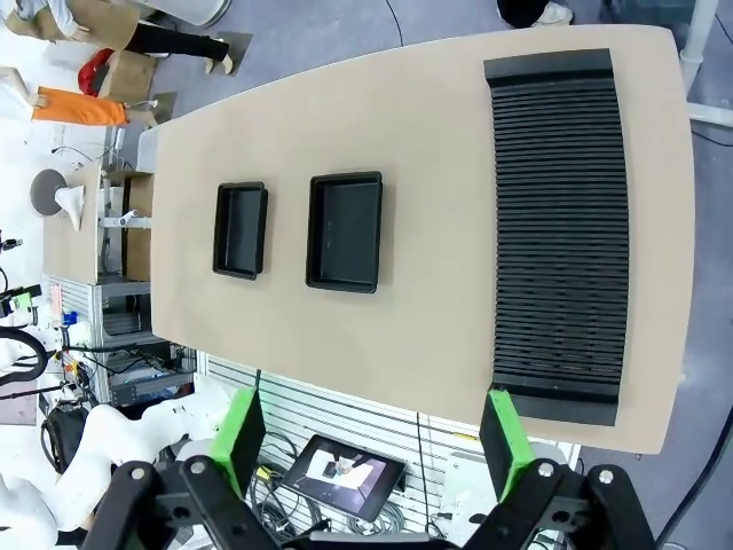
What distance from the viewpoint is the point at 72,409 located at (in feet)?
5.526

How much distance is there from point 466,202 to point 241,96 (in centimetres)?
57.2

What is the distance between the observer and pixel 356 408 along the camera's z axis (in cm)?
86.4

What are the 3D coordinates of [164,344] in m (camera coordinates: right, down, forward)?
(-1.303, 0.376, 2.413)

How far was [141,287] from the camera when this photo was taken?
1910mm

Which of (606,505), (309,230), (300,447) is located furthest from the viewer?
(300,447)

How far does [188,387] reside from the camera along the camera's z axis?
94.68 inches

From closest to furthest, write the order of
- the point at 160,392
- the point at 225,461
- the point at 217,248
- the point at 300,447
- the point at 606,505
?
the point at 606,505 < the point at 225,461 < the point at 217,248 < the point at 300,447 < the point at 160,392

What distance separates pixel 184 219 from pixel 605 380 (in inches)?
37.27

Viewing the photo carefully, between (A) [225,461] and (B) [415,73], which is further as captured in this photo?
(B) [415,73]

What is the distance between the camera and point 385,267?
649mm

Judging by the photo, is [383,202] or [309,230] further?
[309,230]

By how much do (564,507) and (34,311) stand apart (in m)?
2.955

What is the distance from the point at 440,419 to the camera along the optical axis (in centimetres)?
75.2

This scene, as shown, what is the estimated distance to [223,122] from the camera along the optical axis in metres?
0.851

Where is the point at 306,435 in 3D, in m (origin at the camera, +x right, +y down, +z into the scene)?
(-0.146, 0.367, 0.952)

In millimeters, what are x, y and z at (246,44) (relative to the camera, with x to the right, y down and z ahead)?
(-699, -1421, 2043)

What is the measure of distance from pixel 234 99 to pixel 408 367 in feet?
2.256

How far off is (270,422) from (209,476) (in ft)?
3.293

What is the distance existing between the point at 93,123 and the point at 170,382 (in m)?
1.799

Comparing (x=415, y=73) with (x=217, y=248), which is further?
(x=217, y=248)

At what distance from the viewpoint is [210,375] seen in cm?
115.0

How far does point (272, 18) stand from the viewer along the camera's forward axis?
1.929m
